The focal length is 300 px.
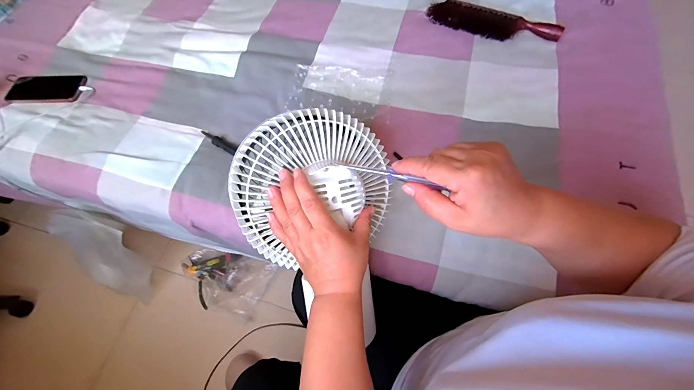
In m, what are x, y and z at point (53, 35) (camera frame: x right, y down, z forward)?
(-0.750, -0.408, 0.758)

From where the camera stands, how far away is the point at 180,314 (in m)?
0.83

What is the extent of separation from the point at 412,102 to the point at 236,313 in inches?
28.50

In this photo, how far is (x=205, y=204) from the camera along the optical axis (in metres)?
0.53

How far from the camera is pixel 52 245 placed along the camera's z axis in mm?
989

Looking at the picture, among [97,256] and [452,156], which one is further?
[97,256]

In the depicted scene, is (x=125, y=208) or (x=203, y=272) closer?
(x=125, y=208)

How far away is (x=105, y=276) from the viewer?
81.3cm

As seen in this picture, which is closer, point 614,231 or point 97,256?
point 614,231

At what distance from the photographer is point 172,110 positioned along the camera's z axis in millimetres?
640

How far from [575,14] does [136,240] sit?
1.26 metres

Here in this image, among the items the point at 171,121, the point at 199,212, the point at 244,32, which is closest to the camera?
the point at 199,212

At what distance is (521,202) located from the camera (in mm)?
257

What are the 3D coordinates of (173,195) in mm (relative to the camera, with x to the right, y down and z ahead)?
(-320, 2, 547)

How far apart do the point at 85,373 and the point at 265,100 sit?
1.01 m

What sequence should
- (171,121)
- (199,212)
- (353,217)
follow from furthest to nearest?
(171,121) → (199,212) → (353,217)

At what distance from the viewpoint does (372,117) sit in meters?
0.59

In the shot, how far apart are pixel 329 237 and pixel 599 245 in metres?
0.26

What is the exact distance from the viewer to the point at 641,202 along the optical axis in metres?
0.47

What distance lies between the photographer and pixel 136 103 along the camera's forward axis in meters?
0.66

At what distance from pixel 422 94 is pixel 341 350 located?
49.9 centimetres

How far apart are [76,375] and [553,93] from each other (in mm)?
1455

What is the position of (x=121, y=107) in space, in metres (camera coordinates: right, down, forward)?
(-0.494, -0.193, 0.652)
